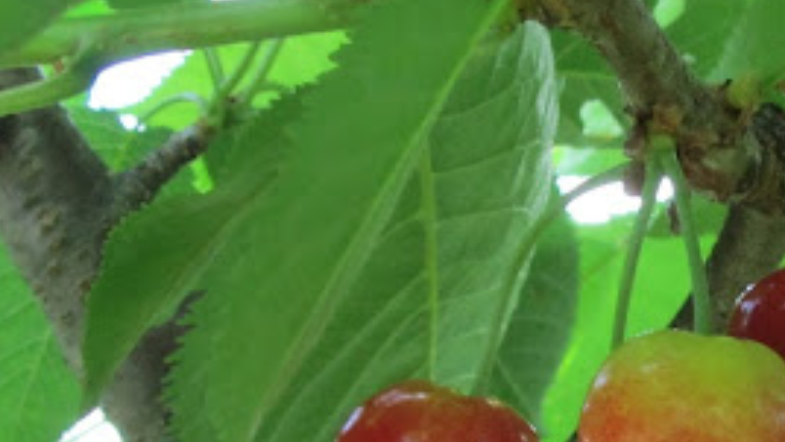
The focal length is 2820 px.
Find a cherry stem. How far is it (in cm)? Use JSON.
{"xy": [522, 267], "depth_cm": 30.0}
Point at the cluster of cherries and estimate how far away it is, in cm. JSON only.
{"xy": [768, 384], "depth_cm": 26.2}
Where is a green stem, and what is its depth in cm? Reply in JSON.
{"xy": [200, 24], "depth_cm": 25.7}
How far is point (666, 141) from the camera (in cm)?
27.2
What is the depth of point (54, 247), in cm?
36.8
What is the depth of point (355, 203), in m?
0.230
